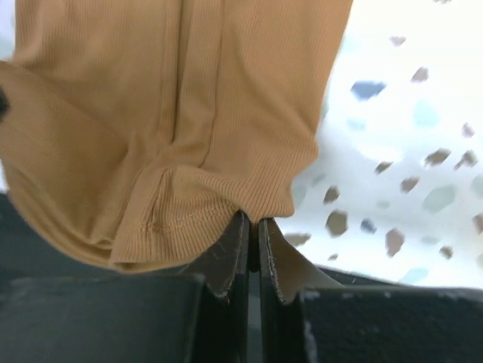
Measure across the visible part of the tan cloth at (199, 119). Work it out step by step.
Real span ≈ 15.8 cm
Opposite edges: (3, 119), (318, 119)
Span in pixels = 318 - 3 = 315 px
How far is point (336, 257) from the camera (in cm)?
23.6
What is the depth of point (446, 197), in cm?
21.4
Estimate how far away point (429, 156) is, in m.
0.207
